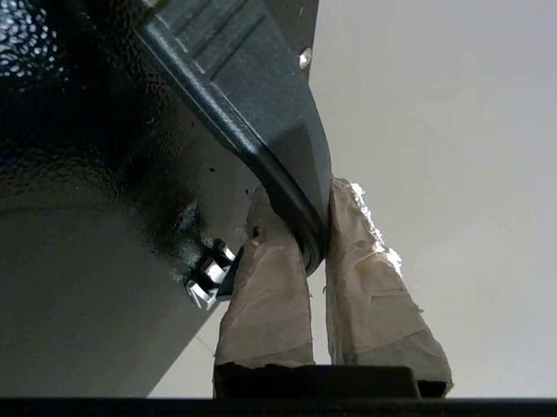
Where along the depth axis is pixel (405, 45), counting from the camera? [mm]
361 mm
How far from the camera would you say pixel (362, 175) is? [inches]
15.5 in
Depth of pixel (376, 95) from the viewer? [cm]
37.7 cm
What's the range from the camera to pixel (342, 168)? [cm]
40.1 cm
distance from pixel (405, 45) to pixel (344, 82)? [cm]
6.5 cm
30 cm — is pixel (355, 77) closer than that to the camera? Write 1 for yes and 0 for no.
0
